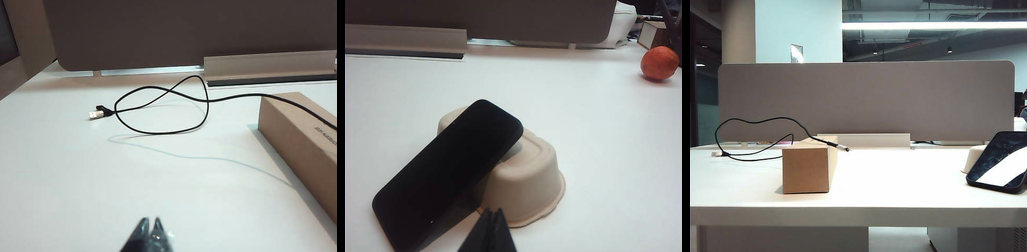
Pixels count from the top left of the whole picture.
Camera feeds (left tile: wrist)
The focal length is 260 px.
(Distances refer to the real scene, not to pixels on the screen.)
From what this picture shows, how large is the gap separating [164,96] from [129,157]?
258 mm

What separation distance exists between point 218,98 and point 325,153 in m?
0.322

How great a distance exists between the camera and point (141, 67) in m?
0.789

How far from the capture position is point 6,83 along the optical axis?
10.663 feet

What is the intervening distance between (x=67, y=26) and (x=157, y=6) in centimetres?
25.1

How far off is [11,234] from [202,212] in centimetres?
21.4

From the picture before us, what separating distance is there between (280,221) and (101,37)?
2.151 feet

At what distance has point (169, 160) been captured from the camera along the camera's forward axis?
1.322ft

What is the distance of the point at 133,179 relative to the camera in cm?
36.8

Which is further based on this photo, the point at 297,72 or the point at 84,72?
the point at 84,72

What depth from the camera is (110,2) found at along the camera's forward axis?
0.695 m

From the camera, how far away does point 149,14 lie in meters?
0.709

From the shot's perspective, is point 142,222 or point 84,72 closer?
point 142,222

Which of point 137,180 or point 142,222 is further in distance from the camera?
point 137,180

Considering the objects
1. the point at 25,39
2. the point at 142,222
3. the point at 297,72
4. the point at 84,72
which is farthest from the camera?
the point at 25,39

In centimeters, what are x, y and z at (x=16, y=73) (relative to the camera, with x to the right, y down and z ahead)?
(-206.4, -71.6, 364.3)

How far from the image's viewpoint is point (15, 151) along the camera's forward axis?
1.488 ft

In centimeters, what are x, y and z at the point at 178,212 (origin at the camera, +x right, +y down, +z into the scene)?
(1.2, 10.2, 30.8)

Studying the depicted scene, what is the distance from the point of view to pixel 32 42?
2.375 m

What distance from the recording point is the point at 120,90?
68.5 cm

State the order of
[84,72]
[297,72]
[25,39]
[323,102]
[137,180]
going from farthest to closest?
[25,39] > [84,72] > [297,72] > [323,102] > [137,180]

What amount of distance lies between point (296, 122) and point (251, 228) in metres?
0.158

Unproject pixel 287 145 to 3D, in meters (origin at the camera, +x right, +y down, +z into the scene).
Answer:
(0.169, 0.027, 0.369)
